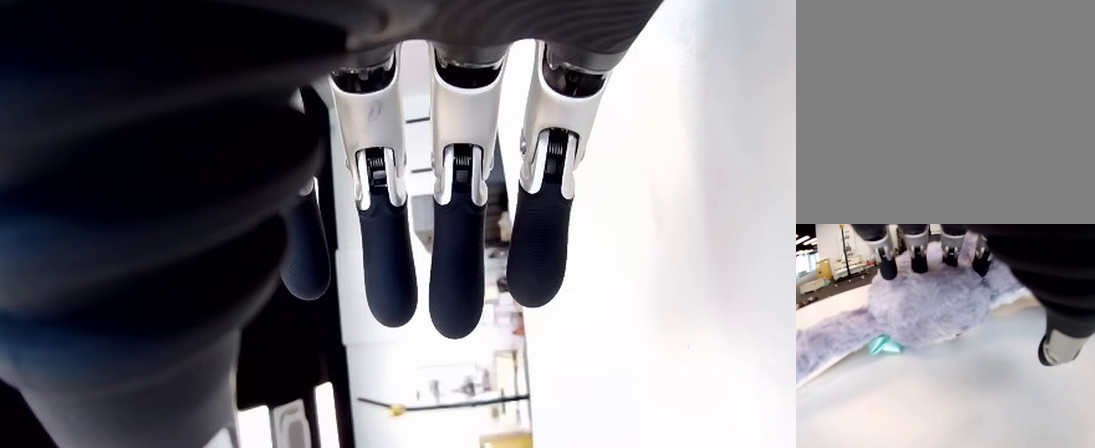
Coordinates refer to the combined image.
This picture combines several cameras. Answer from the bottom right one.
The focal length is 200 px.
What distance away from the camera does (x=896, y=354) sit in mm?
178

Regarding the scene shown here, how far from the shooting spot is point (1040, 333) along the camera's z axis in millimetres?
184

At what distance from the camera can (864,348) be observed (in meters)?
0.192

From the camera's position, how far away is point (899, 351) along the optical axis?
7.11 inches

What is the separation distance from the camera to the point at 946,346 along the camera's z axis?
181 millimetres

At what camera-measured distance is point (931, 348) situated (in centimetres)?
18.1
